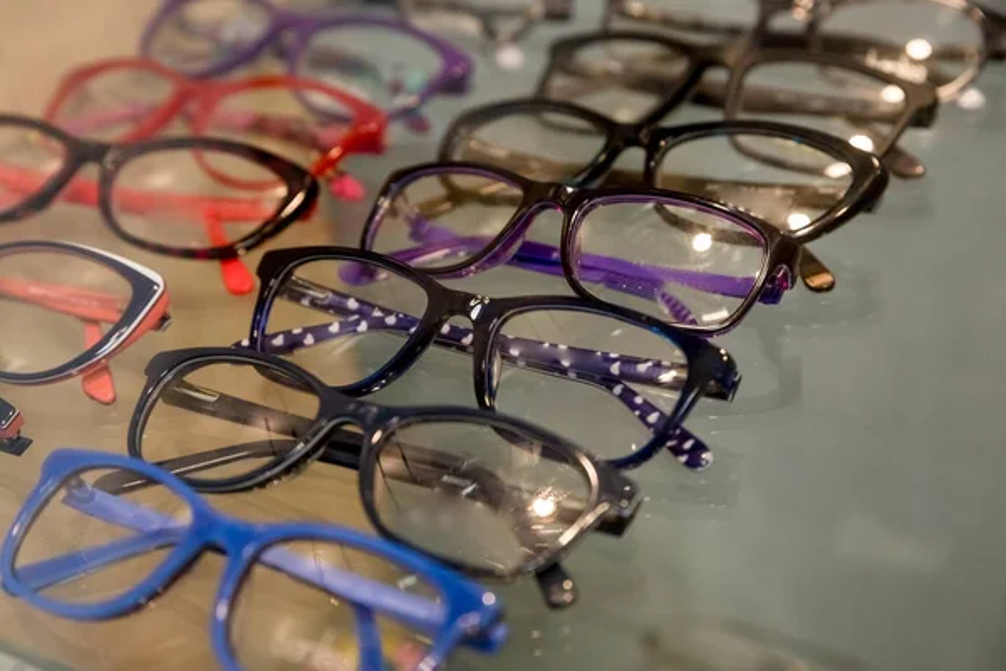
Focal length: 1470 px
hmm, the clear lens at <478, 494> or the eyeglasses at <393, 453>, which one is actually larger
The eyeglasses.
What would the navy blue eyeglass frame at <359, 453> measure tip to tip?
12.8 centimeters.
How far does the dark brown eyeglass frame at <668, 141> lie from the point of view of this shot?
45.8 centimeters.
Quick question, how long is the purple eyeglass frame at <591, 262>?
12.4 centimeters.
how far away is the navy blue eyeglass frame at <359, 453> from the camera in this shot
37.2 centimeters.
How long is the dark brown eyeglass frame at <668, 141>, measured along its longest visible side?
13.2 centimeters.
